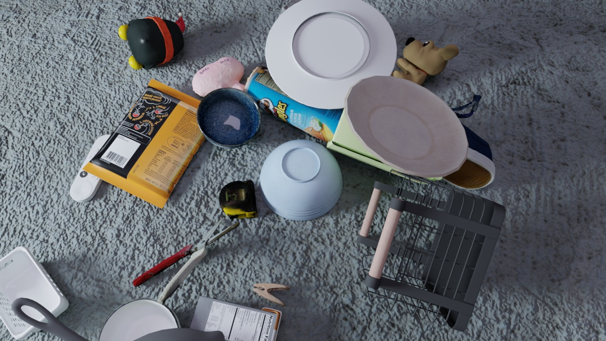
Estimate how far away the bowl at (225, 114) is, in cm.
79.9
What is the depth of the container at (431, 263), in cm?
60.7
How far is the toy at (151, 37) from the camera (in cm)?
87.4
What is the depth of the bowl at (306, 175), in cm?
75.1
